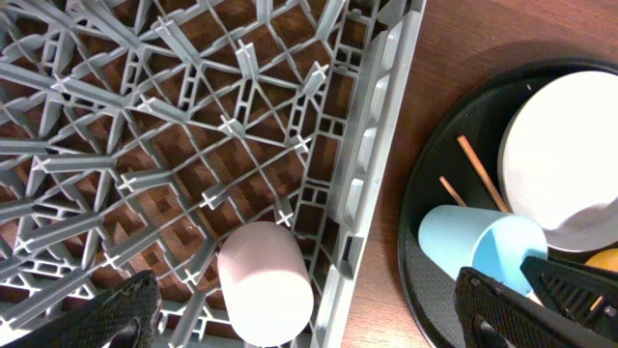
With 12 o'clock as straight ahead, which is closer to the direction of the blue cup for a viewer in front of the camera looking back at it: 3 o'clock or 9 o'clock?
=> 9 o'clock
Suppose I mirror this picture across its vertical axis. Would the blue cup then appear on the right or left?
=> left
